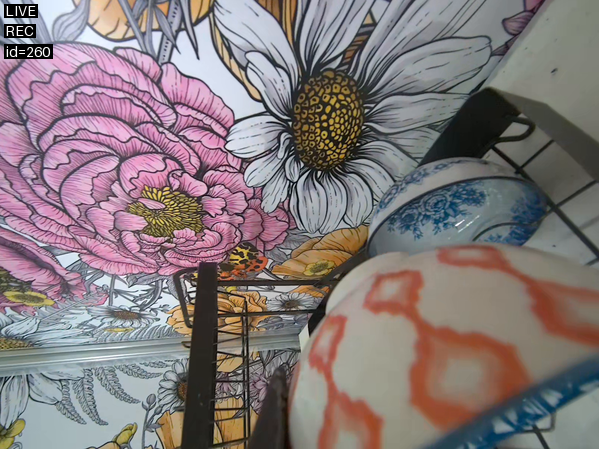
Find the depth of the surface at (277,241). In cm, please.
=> 41.1 centimetres.
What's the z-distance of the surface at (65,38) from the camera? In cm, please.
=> 18.8 centimetres.
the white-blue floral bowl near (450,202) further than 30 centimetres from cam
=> Nope.
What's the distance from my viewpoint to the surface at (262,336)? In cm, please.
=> 72.7 centimetres.
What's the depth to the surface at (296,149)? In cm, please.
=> 28.4 centimetres.
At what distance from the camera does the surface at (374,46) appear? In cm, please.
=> 22.1 centimetres.
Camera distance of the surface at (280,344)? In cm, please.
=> 74.1 centimetres.
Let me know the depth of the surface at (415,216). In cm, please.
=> 23.5 centimetres.
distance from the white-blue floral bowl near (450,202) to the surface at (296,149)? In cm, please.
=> 16.0 centimetres.
